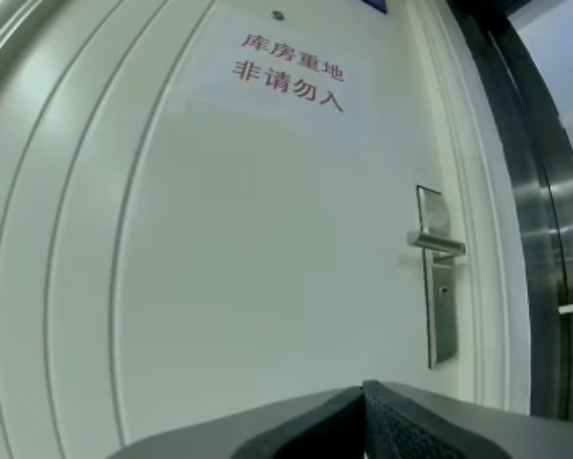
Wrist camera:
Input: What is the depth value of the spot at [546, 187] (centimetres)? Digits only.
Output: 48.2
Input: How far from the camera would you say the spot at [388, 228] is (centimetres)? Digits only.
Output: 36.5
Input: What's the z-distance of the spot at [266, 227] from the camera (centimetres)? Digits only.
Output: 30.9
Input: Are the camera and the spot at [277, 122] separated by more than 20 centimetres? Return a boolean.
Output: True
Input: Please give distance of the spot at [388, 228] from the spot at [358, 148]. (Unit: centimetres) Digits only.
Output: 14.3
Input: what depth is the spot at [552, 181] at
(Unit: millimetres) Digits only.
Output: 473
